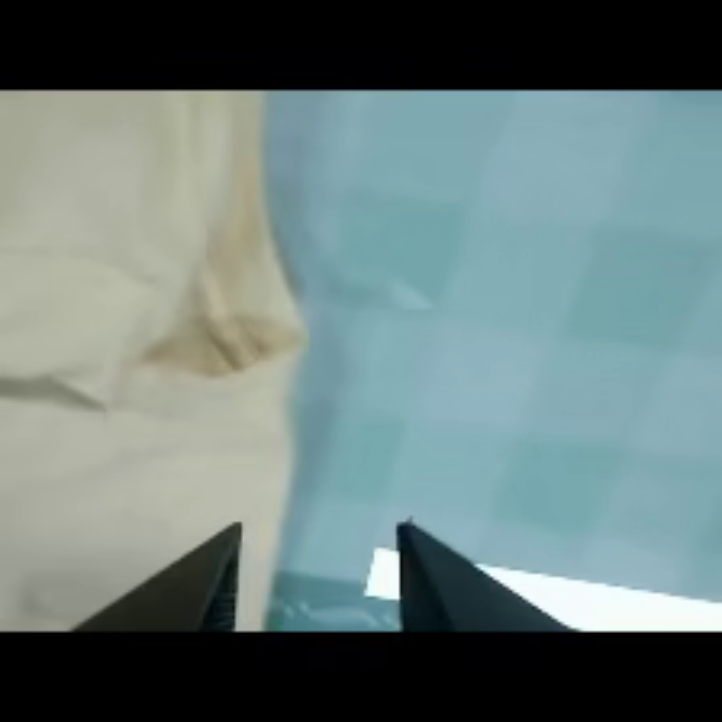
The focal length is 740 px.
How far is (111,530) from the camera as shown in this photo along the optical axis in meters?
0.313

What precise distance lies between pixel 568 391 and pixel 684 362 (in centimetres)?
4.1

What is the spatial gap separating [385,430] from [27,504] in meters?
0.152

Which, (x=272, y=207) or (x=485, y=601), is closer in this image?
(x=485, y=601)

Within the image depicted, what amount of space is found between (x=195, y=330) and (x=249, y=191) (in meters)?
0.055

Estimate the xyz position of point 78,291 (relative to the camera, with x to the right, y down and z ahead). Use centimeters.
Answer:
(-8.4, -3.9, 26.6)

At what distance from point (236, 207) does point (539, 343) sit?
11.7 centimetres

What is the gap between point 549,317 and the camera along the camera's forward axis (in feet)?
0.859

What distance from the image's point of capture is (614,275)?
254 mm

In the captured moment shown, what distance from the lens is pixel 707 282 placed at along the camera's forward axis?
9.96 inches

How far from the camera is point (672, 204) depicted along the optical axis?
243 mm

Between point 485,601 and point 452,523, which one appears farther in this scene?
point 452,523

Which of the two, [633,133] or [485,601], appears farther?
[633,133]

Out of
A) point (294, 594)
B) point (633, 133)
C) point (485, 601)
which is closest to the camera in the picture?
point (485, 601)

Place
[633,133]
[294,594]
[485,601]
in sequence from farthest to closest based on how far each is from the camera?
1. [294,594]
2. [633,133]
3. [485,601]

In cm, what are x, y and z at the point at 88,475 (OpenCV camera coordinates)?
(-9.2, 3.0, 30.1)

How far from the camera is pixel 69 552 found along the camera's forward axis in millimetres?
318

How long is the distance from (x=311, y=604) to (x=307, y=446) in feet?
0.262

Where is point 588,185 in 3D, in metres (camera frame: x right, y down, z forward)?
(0.090, -0.070, 0.241)

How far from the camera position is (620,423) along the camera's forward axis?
27.9 centimetres

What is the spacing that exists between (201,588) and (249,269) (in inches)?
5.42

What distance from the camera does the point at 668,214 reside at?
0.801ft

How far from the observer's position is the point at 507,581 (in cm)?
31.4
